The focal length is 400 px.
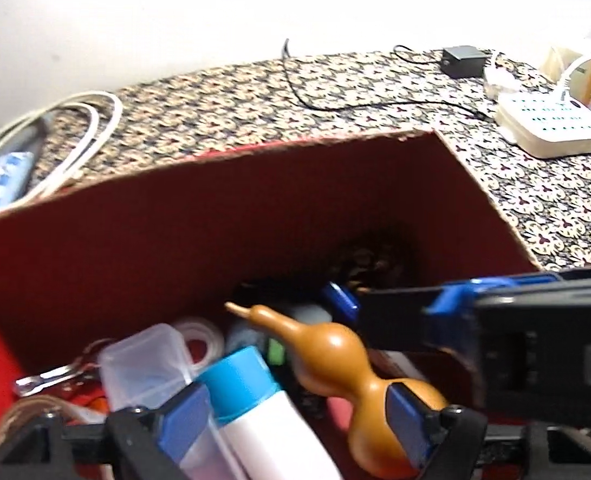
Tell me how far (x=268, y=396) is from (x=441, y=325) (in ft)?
0.431

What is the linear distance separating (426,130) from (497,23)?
553mm

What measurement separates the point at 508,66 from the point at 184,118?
49.0 cm

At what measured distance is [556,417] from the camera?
49 mm

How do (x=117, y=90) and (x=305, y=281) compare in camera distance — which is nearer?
(x=305, y=281)

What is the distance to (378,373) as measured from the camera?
229mm

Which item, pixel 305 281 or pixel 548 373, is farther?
pixel 305 281

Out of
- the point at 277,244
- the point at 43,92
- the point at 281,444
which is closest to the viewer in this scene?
the point at 281,444

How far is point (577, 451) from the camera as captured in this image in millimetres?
64

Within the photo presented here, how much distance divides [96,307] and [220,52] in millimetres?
419

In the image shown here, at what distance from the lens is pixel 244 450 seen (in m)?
0.182

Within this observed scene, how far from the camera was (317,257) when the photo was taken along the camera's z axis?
0.259 metres

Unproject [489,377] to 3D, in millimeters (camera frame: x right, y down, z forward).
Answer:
(33, 22, 59)

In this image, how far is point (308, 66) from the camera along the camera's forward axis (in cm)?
52.3

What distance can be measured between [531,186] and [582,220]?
6.7 cm

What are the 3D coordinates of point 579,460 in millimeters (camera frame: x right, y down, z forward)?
(62, 46, 61)

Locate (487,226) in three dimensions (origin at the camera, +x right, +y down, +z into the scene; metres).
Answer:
(0.091, -0.008, 0.178)

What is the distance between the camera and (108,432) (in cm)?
8.2

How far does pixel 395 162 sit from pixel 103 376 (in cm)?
19.9

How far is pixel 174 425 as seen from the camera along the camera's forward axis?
98 mm

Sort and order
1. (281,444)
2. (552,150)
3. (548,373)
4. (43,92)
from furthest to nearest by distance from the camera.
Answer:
(43,92) → (552,150) → (281,444) → (548,373)

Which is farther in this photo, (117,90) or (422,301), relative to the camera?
(117,90)

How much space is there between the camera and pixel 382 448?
171mm
